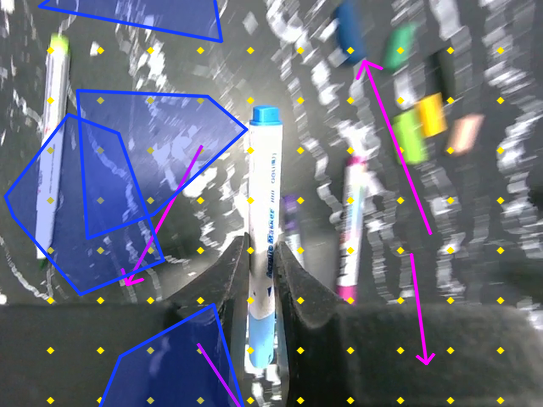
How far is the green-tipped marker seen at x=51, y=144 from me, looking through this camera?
Roughly 19.1 centimetres.
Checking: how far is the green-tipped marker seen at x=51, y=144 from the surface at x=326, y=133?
Roughly 18.0 centimetres.
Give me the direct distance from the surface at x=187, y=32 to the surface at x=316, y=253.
Roughly 17.9 centimetres.
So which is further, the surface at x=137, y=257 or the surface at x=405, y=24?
The surface at x=405, y=24.
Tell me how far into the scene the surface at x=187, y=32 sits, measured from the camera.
Roughly 21.6 centimetres.
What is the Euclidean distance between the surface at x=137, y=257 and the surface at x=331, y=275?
Roughly 14.2 centimetres.
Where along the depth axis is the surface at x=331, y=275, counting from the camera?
Roughly 25.8 centimetres.
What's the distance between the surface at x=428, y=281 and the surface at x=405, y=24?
Roughly 21.3 centimetres.
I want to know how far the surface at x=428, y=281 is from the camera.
Roughly 28.5 centimetres.
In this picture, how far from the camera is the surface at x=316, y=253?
Roughly 25.4 centimetres.
